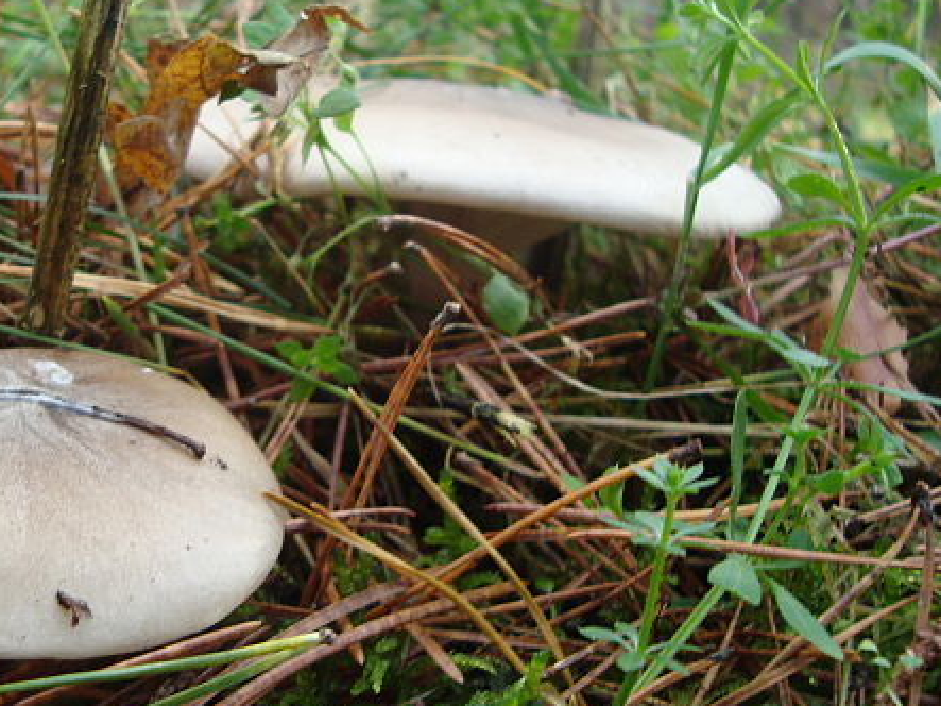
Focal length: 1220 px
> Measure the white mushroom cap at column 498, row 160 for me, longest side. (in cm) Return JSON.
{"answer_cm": 11.1}
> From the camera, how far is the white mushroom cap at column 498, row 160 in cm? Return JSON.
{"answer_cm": 22.6}
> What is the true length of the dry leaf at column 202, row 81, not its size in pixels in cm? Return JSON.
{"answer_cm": 4.9}
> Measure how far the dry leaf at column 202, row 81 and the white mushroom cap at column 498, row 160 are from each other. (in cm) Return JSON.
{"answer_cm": 5.6}
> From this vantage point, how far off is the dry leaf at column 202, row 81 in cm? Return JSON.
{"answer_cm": 22.4}
